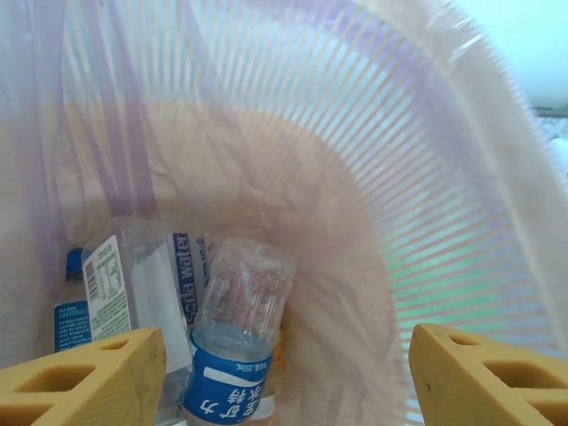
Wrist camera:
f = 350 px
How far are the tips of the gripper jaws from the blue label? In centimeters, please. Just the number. 16.7
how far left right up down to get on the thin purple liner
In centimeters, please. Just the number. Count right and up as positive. (-9.3, 4.0)
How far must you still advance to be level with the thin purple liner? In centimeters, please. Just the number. 14.8
